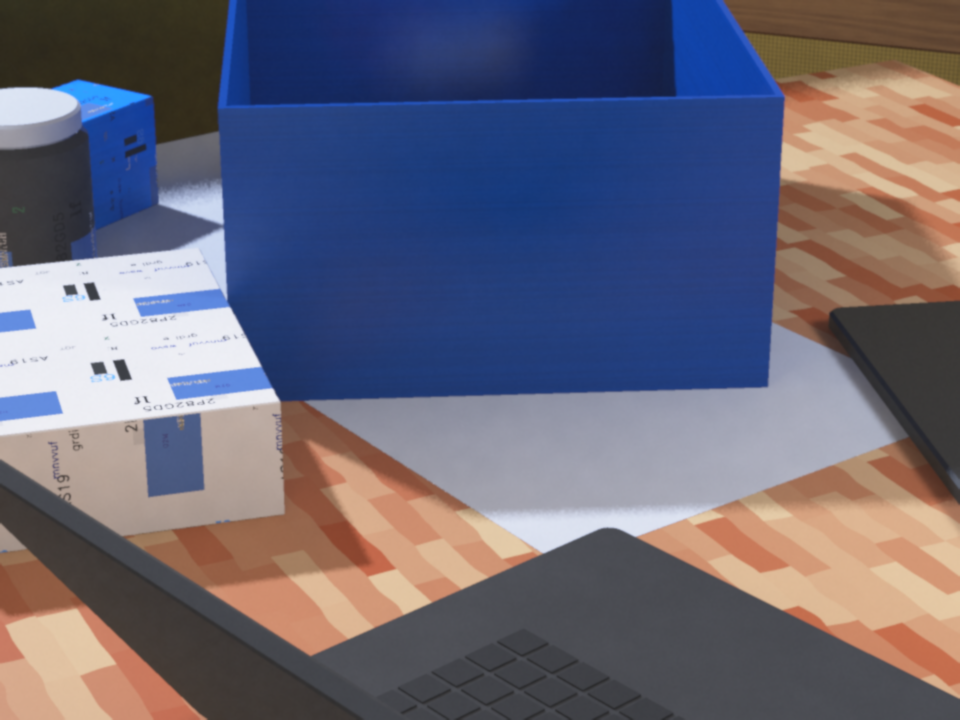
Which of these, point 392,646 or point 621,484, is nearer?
point 392,646

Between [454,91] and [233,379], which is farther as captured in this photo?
[454,91]

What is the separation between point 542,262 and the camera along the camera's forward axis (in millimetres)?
1243

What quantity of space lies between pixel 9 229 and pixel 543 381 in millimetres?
338

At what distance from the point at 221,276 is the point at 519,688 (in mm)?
533

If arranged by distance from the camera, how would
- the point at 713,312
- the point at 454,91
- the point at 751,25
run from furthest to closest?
the point at 751,25 → the point at 454,91 → the point at 713,312

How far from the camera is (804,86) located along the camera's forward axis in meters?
1.808

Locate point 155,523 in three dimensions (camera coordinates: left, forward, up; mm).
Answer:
(160, 1124, -80)

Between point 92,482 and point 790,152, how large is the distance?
2.370 feet

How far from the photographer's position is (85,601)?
0.893 meters

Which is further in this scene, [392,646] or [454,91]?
[454,91]

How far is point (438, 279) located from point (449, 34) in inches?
15.66

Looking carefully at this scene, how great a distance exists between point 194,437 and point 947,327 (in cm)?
47.1

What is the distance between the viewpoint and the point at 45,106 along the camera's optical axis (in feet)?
4.493

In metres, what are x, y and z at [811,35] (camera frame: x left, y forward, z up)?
(-0.439, 3.026, 0.430)

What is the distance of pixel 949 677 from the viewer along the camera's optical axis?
1.004 metres

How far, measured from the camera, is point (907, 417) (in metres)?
1.224

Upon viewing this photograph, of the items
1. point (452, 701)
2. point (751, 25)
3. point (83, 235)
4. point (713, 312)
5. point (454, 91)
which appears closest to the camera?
point (452, 701)

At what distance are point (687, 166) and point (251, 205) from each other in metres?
0.234

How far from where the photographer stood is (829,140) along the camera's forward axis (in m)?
1.685

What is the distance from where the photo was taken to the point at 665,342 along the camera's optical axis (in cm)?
126.8

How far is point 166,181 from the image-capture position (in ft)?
5.246

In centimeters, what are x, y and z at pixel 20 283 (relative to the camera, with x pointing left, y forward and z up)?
(25.3, 125.7, 4.2)
